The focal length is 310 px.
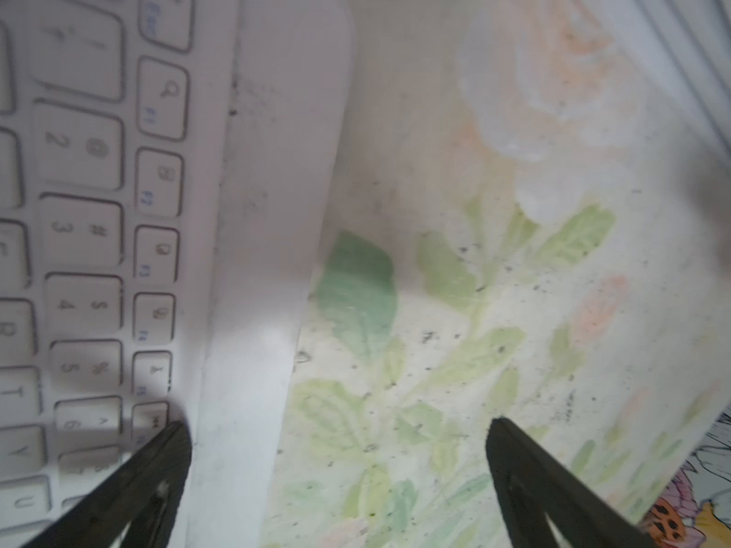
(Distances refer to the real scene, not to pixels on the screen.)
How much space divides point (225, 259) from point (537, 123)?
0.389 feet

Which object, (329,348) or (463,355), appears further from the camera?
(463,355)

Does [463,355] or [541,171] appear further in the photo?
[463,355]

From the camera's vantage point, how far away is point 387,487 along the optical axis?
6.56 inches

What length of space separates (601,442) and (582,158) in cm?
26.0

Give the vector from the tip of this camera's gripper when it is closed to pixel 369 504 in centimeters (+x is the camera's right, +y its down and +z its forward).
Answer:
(0.9, 6.6, 6.9)

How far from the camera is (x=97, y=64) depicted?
0.06 meters

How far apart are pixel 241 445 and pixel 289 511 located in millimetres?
51

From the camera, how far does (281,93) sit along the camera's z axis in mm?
75

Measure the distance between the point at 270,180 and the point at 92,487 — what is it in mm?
100

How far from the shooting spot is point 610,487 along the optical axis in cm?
34.9

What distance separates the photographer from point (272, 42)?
0.07m

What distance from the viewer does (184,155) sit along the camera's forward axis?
6.8 centimetres

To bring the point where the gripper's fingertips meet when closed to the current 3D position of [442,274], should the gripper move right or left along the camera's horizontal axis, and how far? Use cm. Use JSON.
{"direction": "right", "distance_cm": 3.7}

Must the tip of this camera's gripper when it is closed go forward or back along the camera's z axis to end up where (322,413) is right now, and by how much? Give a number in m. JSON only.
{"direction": "forward", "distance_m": 0.028}

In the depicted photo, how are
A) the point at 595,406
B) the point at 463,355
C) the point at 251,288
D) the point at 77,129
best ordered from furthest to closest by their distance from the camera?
the point at 595,406, the point at 463,355, the point at 251,288, the point at 77,129

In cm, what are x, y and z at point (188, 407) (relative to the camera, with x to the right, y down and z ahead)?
(-5.6, 3.9, 9.3)

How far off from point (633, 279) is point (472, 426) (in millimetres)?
128

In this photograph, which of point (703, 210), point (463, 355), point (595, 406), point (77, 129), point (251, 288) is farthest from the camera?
point (595, 406)

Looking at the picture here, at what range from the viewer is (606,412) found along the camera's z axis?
10.31 inches

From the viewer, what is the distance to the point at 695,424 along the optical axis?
1.306 ft

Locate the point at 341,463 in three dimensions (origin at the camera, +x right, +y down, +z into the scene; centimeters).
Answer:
(-1.2, 8.0, 14.1)

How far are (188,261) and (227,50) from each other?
48mm

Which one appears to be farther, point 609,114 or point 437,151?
point 609,114

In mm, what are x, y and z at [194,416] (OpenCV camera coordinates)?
(-55, 43, 95)

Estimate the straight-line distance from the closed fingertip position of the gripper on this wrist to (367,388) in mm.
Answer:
35

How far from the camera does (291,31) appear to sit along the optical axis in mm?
71
